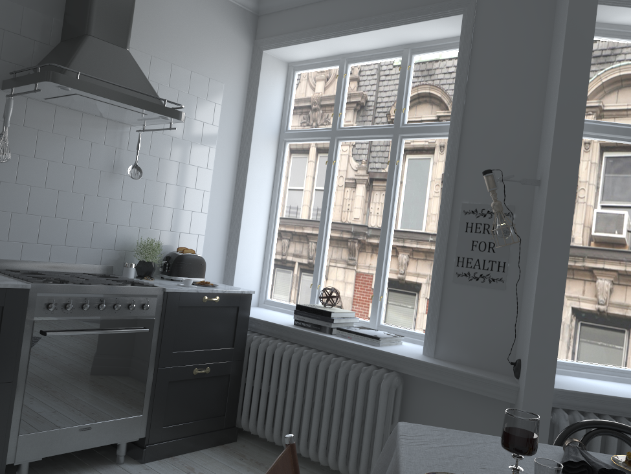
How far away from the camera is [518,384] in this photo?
9.30ft

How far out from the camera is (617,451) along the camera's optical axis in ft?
9.41

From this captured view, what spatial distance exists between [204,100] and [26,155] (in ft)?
4.46

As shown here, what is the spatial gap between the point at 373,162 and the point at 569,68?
1664 mm

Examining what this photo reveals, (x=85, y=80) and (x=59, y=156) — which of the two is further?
(x=59, y=156)

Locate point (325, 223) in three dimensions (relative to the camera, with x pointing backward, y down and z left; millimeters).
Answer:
(-4353, -106, -74)

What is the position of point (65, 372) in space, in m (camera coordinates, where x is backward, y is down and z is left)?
(-2.99, 0.70, 1.30)

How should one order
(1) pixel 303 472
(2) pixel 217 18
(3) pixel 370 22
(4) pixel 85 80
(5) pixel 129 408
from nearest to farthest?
(4) pixel 85 80, (5) pixel 129 408, (1) pixel 303 472, (3) pixel 370 22, (2) pixel 217 18

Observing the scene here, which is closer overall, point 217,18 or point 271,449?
point 271,449

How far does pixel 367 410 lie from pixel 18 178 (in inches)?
94.8

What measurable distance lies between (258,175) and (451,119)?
1.76 m

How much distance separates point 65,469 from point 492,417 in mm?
2346

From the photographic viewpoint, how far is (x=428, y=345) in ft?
11.0

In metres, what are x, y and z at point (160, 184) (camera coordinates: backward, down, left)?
(-4.03, -0.37, 1.09)

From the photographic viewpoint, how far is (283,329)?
389 cm

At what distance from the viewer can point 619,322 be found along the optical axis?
3.29 m

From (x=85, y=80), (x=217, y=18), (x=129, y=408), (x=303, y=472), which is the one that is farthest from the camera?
(x=217, y=18)

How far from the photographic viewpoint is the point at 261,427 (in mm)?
3834

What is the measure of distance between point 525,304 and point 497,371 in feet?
1.39

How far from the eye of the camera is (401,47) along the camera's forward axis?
4.04 metres

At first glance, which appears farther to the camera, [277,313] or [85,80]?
[277,313]

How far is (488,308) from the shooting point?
10.3 feet

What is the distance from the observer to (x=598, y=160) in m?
3.32
